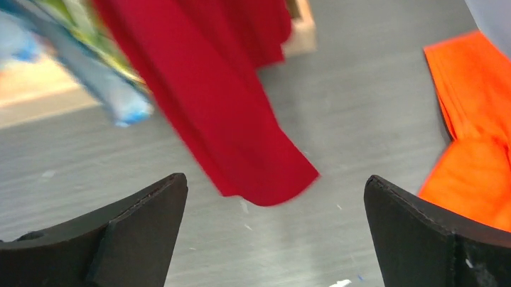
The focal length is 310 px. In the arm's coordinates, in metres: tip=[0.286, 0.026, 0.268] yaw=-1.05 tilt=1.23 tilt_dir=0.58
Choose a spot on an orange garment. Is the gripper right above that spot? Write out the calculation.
Orange garment: at (507, 162)
Going straight down, the gripper lands at: (307, 229)
Gap right in the picture ≈ 0.242 m
Gap up in the picture ≈ 0.071 m
Picture right, in the arm's axes = (cos(yaw), sin(yaw)) = (cos(-1.05), sin(-1.05)) = (0.498, -0.867)
Picture up, in the arm's axes = (-sin(yaw), cos(yaw)) = (0.867, 0.498)
Move = gap right × picture right + gap up × picture up = 0.242 × (0.498, -0.867) + 0.071 × (0.867, 0.498) = (0.182, -0.174) m
New position = tip + move = (0.286, 0.026) + (0.182, -0.174) = (0.468, -0.148) m
Length of the move = √(0.182² + (-0.174)²) = 0.252 m
Lined up (within 0.02 m)? 0.252 ≥ 0.02, so no
